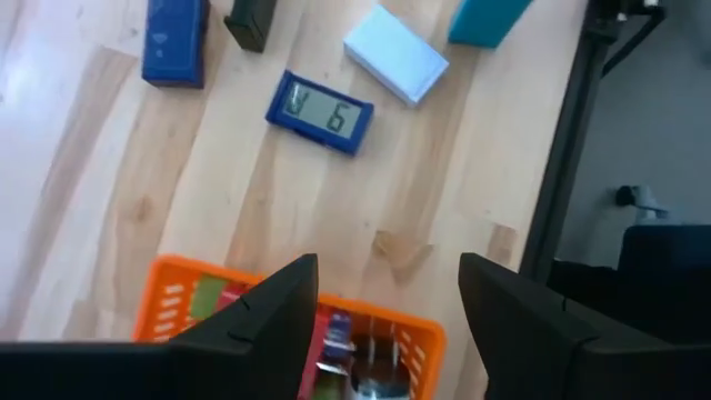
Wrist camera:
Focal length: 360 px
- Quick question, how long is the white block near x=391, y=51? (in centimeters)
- around 5.8 cm
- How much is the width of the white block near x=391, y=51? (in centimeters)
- Looks like 3.6 cm.
